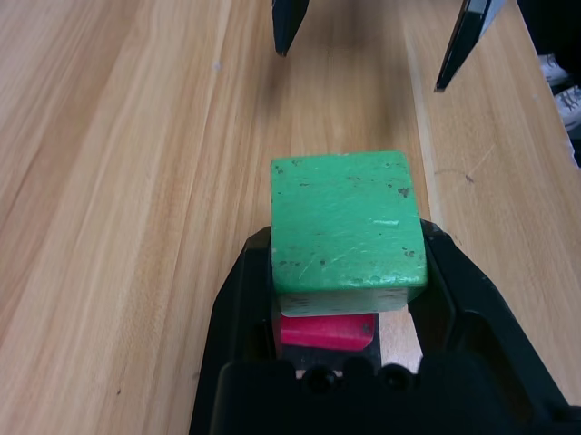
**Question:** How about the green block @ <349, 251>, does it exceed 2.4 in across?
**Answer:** no

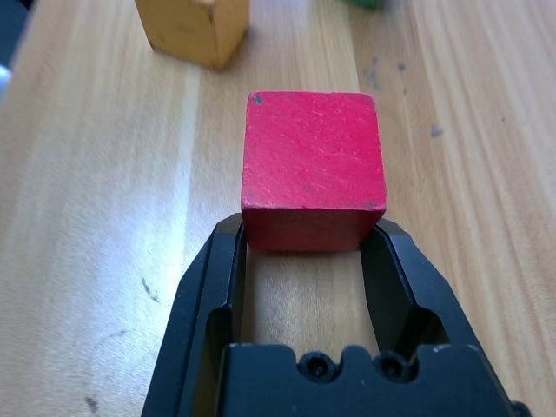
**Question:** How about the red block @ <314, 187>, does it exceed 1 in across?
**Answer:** yes

